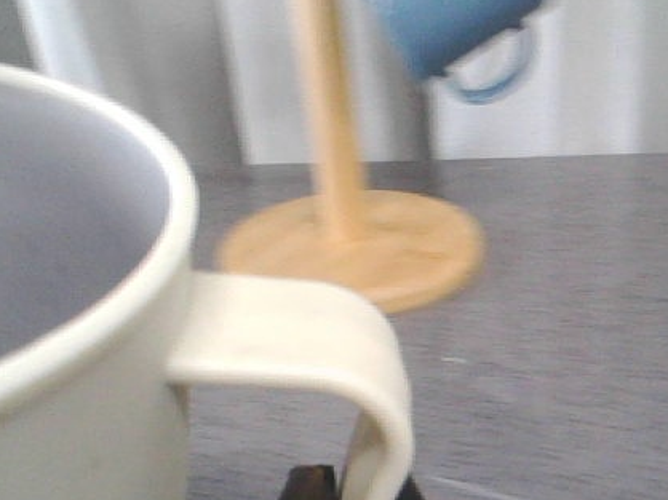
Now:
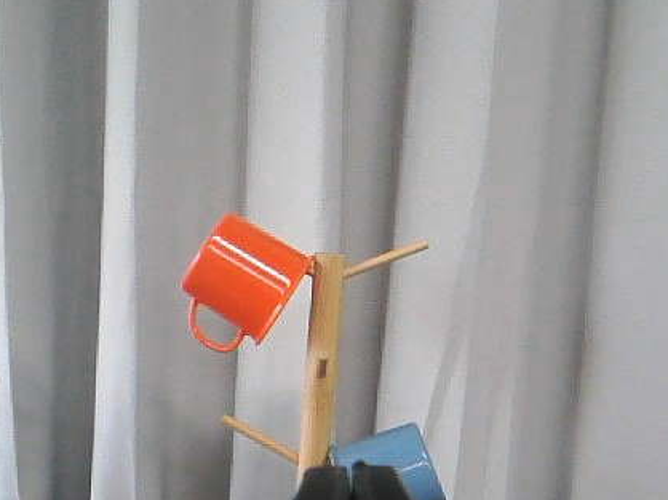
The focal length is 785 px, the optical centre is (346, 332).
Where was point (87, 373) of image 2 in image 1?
out of view
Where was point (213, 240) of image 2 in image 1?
out of view
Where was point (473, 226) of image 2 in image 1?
out of view
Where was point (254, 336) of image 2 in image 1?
out of view
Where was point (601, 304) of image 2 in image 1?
out of view
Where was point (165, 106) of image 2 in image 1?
out of view
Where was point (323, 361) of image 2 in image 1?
out of view
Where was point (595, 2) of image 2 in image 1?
out of view
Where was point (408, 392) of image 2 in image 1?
out of view
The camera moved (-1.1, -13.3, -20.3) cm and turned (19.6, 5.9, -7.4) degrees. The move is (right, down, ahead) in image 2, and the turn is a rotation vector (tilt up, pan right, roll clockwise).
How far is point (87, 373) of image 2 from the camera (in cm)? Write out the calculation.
In image 1: out of view, so can't triangulate
Estimated depth ≈ 77.3 cm
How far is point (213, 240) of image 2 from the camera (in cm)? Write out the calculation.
In image 1: out of view, so can't triangulate
Estimated depth ≈ 52.3 cm
